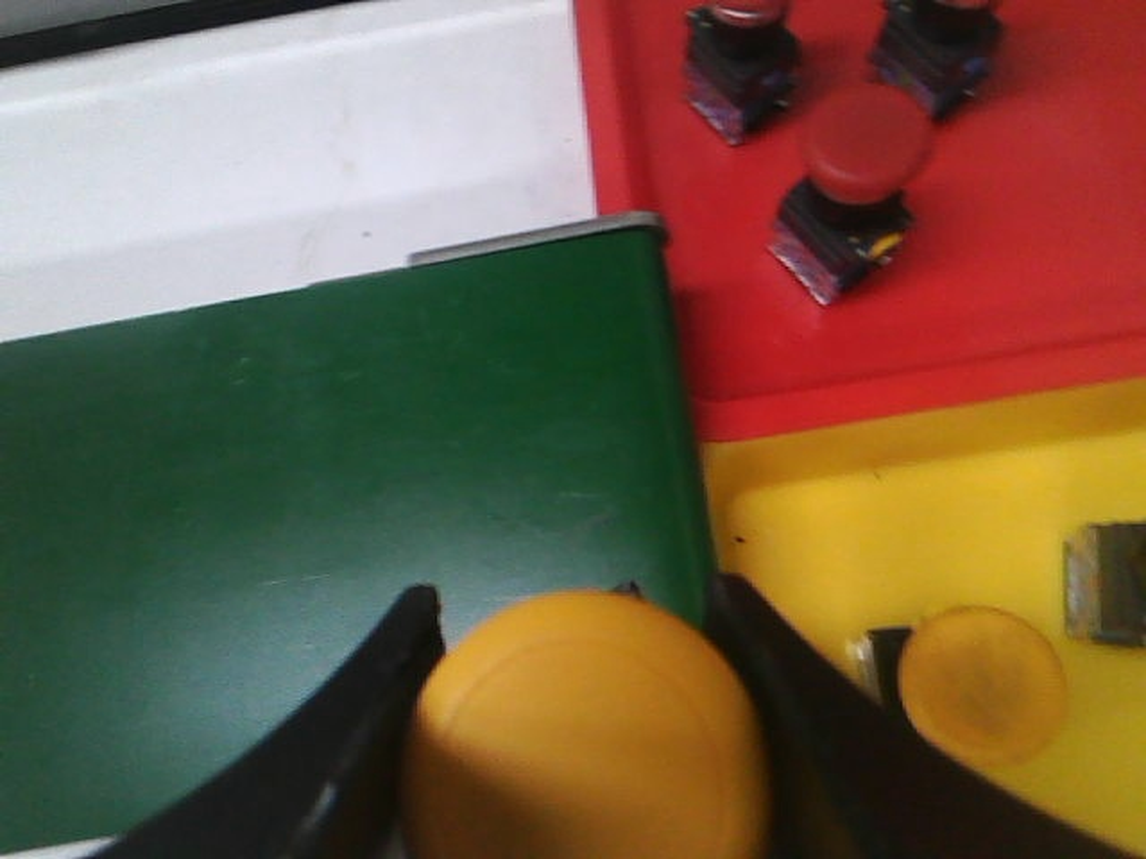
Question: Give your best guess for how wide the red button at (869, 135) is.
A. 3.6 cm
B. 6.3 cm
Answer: A

